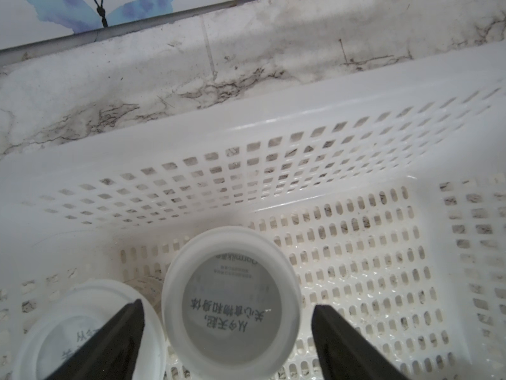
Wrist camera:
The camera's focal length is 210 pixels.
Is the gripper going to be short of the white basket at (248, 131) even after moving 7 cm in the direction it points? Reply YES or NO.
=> NO
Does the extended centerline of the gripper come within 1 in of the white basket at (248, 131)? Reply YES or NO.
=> NO
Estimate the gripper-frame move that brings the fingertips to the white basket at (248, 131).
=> right by 0.9 cm, then up by 6.9 cm, then forward by 2.9 cm
